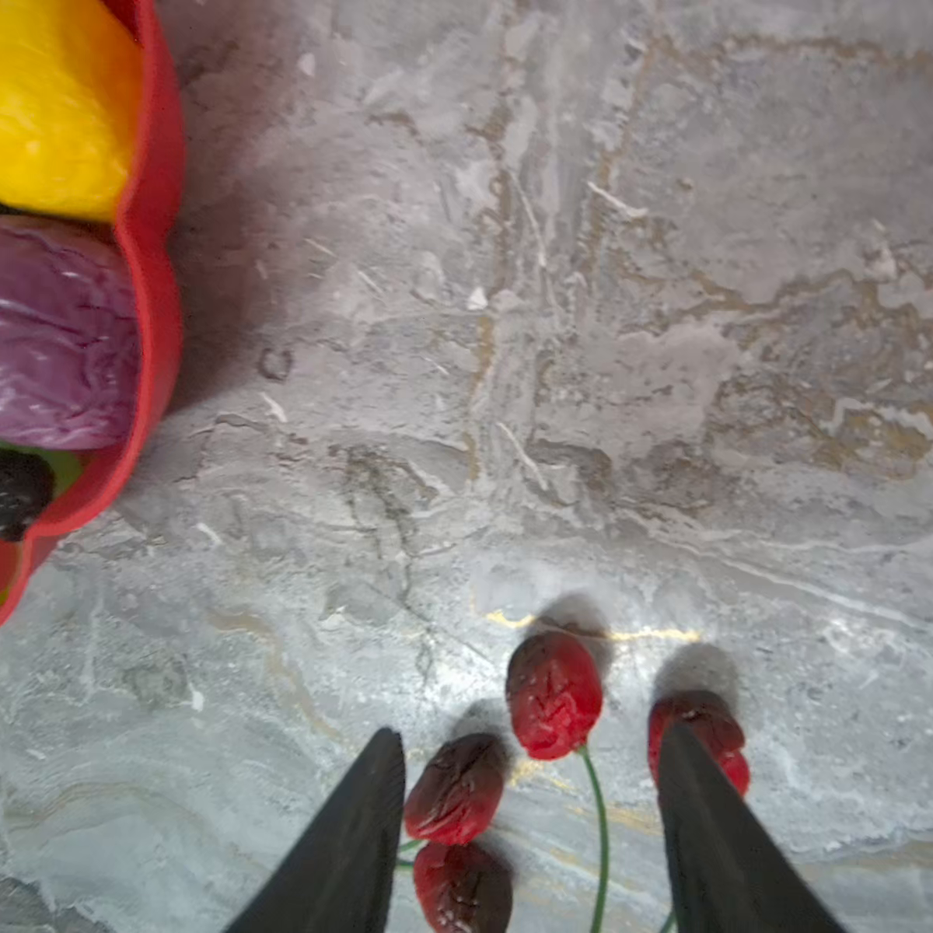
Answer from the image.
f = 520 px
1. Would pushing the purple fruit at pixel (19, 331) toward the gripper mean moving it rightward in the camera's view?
yes
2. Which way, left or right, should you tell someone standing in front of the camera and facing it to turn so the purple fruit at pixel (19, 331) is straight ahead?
right
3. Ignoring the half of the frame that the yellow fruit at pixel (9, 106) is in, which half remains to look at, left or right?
right
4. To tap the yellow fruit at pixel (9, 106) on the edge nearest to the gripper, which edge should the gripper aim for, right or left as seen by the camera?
right
